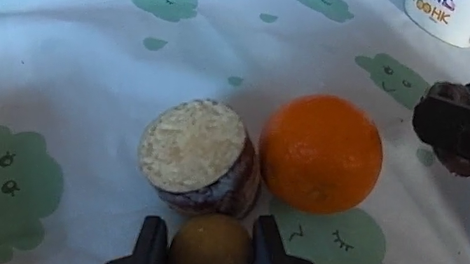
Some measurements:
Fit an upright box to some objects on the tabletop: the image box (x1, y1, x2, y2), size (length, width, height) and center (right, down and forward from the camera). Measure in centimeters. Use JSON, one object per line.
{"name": "orange fruit", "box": [259, 95, 383, 214], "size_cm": [4.4, 2.9, 4.1], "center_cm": [3.0, 1.3, 14.2]}

